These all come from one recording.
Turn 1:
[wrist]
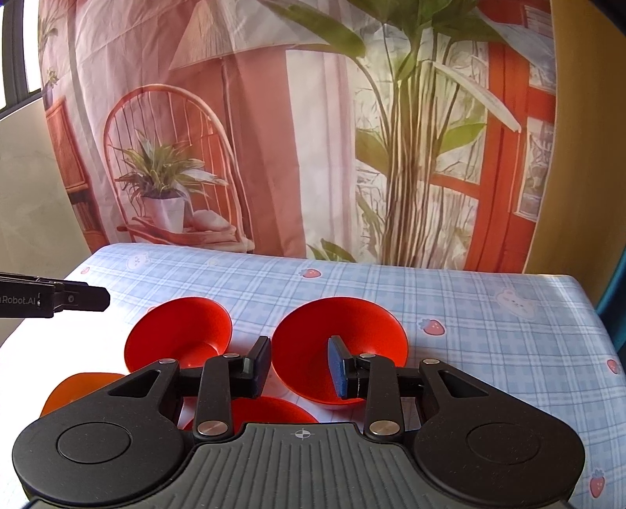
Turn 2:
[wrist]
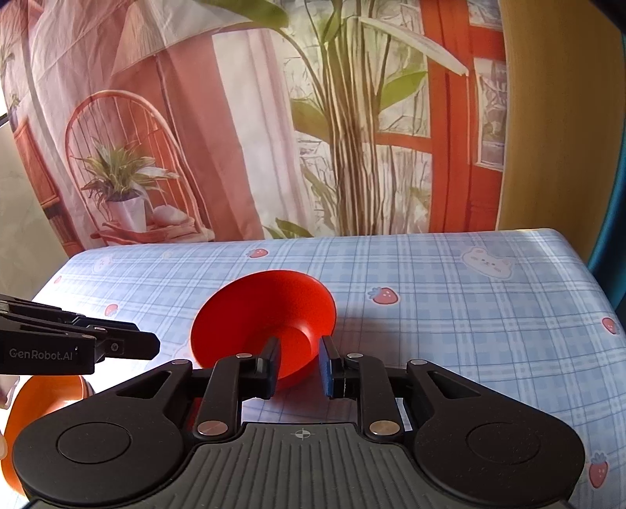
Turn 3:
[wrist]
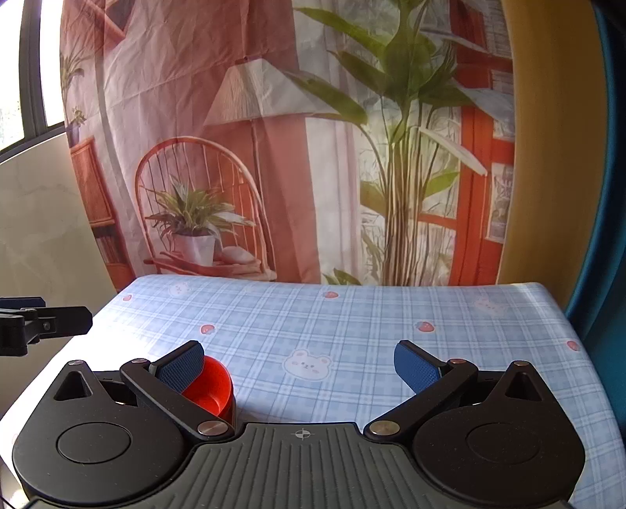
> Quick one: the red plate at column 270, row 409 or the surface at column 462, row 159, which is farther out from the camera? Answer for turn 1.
The surface at column 462, row 159
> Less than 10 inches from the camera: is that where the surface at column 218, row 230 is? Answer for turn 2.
Nope
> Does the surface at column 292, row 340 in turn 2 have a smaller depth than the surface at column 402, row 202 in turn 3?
Yep
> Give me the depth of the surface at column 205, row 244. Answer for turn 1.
24.7 inches
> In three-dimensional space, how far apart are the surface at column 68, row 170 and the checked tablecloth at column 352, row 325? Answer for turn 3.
46.8 inches
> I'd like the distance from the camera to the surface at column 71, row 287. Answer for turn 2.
16.9 inches
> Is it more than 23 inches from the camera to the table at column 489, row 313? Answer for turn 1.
Nope
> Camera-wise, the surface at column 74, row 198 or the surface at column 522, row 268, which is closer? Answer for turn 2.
The surface at column 522, row 268
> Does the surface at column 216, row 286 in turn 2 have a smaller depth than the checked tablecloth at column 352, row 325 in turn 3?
Yep
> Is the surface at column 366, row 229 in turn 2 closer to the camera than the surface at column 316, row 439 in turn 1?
Nope
